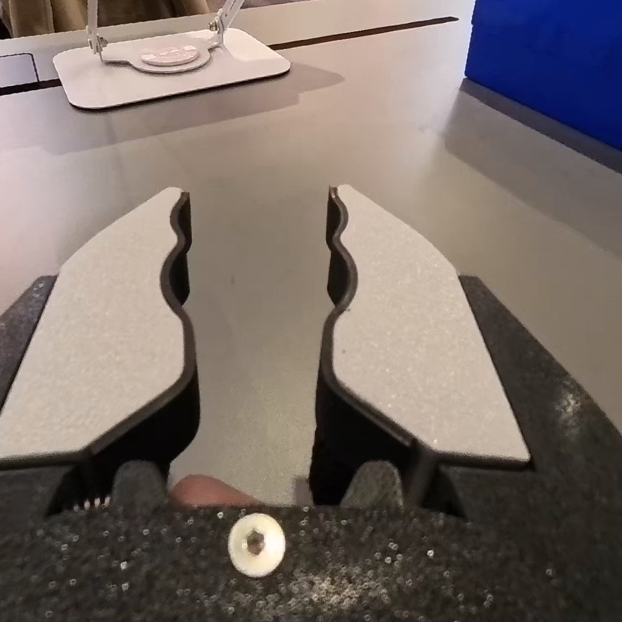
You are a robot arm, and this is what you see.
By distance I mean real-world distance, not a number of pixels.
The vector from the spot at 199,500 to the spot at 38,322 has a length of 12 cm.
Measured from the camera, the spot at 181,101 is 38 cm away.
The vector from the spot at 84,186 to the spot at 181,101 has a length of 15 cm.
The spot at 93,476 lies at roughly 7 cm from the camera.
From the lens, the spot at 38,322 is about 8 cm away.
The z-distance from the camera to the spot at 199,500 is 18 cm.
